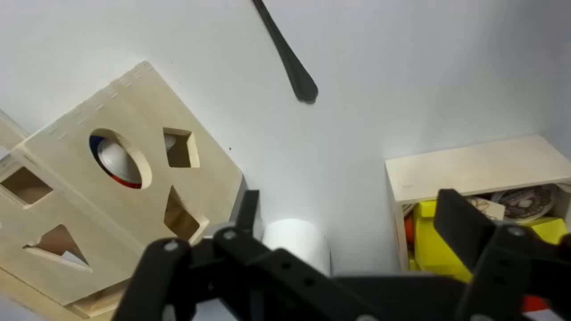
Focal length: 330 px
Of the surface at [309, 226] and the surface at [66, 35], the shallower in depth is the surface at [66, 35].
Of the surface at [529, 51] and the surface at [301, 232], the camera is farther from the surface at [301, 232].
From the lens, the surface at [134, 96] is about 24.8 centimetres away.
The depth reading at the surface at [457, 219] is 13.9 centimetres.
